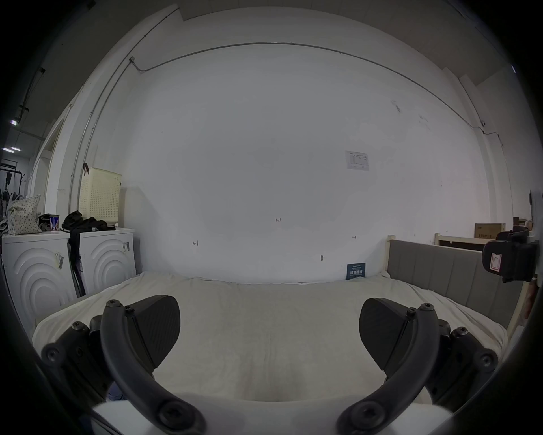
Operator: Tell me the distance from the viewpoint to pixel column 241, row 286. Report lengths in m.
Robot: 1.006 meters
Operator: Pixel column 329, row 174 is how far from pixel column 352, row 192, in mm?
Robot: 232 millimeters
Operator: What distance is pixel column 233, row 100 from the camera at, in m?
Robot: 1.188 meters
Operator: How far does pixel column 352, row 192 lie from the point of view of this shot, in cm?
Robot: 117.8 centimeters
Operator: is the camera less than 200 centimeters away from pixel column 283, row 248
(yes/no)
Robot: Yes
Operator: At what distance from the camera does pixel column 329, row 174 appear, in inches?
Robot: 46.5 inches
